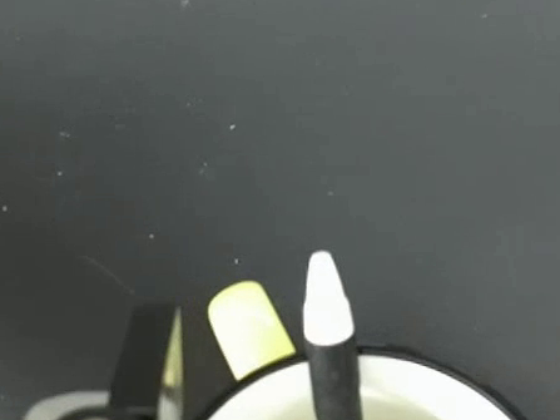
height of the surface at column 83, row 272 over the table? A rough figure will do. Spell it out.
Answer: zero centimetres
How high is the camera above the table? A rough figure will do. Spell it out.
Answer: twenty-nine centimetres
